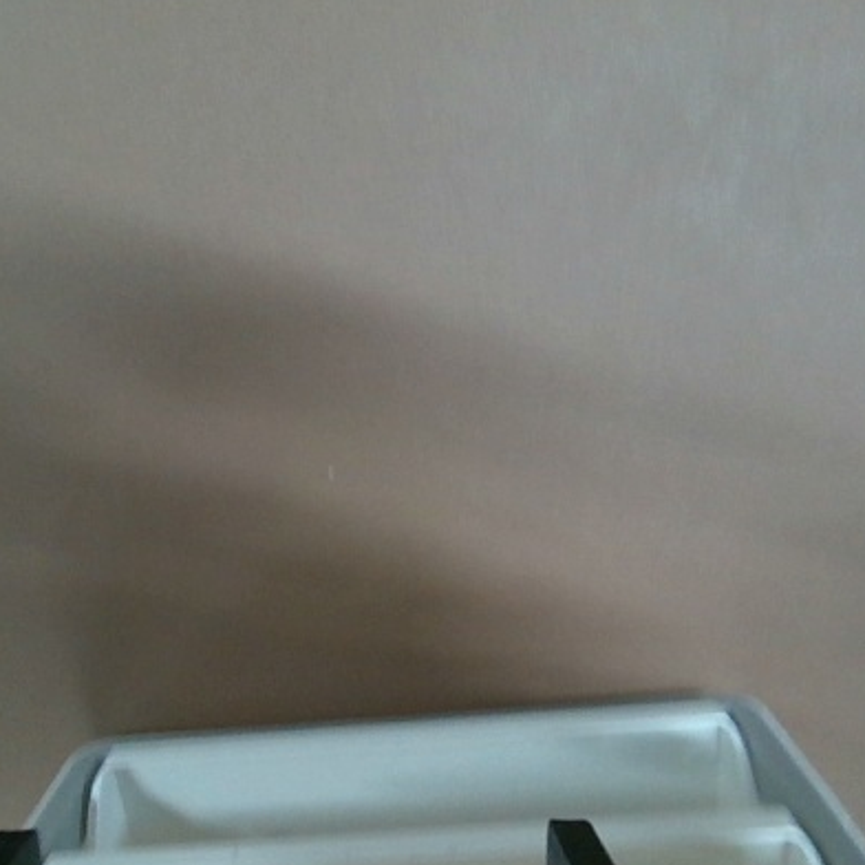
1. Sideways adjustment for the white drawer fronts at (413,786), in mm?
34 mm to the right.
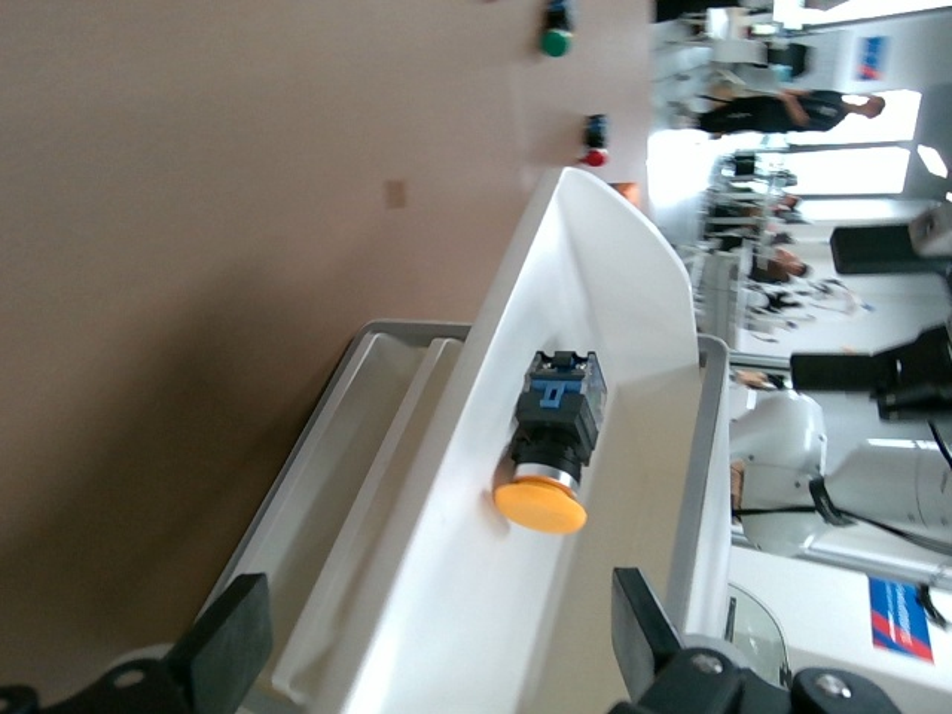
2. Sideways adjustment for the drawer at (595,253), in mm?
74 mm to the right.
